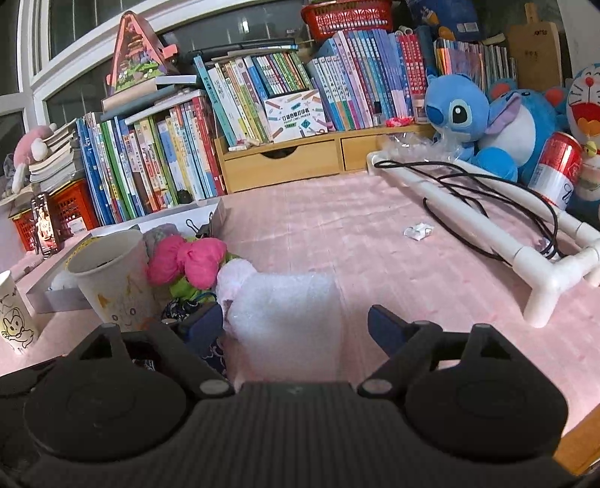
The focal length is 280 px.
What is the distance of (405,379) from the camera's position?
0.195 feet

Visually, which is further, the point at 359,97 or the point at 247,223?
the point at 359,97

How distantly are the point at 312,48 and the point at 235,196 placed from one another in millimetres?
398

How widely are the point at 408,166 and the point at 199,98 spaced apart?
419mm

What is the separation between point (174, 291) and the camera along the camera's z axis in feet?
0.713

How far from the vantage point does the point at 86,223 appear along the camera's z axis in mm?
554

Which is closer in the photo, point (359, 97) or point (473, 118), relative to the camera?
point (473, 118)

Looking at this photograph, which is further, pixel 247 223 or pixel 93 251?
pixel 247 223

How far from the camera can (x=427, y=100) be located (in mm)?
412

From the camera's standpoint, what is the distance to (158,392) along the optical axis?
50 mm

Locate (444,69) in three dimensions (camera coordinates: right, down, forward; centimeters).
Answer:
(30.5, -35.0, 44.1)

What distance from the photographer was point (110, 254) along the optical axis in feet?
0.699

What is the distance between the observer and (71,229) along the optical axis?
559mm

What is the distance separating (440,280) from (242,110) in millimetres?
530

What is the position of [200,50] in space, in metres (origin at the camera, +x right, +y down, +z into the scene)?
(-0.221, -0.432, 0.508)

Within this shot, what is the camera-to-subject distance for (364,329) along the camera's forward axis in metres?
0.188

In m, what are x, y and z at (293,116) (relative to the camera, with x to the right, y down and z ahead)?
(-0.007, -0.243, 0.520)

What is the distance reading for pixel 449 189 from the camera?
370 millimetres

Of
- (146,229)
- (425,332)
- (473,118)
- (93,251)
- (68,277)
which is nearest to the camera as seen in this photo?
(425,332)

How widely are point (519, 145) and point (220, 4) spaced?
762 mm

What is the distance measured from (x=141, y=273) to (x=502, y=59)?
74.1 centimetres

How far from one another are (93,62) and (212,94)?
507 mm

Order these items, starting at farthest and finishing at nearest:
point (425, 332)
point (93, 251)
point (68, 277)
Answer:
1. point (68, 277)
2. point (93, 251)
3. point (425, 332)
